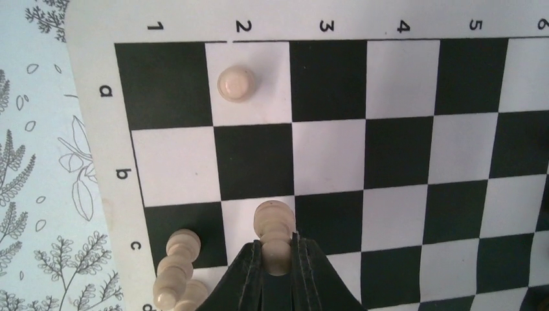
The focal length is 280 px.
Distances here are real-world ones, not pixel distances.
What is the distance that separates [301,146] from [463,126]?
0.088 meters

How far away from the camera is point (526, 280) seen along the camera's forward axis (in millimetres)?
175

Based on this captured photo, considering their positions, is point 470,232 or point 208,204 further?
point 470,232

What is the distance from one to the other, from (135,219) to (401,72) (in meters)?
0.147

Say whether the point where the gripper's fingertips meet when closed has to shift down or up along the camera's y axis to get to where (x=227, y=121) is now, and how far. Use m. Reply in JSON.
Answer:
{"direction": "up", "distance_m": 0.051}

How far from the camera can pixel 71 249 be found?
0.136 metres

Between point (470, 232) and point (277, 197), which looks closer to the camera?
point (277, 197)

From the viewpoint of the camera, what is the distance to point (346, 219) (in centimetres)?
14.9

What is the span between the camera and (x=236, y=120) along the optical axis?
0.425ft

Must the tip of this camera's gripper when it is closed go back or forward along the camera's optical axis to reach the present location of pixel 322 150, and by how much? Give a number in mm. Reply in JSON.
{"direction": "forward", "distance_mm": 43}

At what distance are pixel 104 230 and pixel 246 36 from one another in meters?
0.115

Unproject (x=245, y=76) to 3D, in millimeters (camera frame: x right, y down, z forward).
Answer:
(-11, -30, 101)

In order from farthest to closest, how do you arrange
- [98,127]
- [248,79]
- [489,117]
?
[489,117] > [98,127] > [248,79]

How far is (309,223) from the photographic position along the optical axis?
147 millimetres

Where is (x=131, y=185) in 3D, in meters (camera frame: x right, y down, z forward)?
(-0.068, 0.013, 0.131)

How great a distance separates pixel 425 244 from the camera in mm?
160

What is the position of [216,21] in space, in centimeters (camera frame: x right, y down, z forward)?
(-2.5, -5.9, 11.9)

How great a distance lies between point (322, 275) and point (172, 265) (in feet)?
0.246

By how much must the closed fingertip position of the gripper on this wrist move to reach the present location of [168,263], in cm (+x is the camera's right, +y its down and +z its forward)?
(-4.7, 1.0, 2.1)

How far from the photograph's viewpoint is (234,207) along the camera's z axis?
14.0 centimetres

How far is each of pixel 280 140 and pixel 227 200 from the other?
0.040m

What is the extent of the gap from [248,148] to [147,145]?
0.046 m

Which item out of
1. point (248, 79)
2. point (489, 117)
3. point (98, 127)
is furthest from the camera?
point (489, 117)

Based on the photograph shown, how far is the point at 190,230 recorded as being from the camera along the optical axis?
14.0cm

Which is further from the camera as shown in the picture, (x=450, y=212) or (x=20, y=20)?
(x=450, y=212)

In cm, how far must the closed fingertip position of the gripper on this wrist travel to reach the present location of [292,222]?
1.8

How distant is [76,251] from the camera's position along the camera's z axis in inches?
5.35
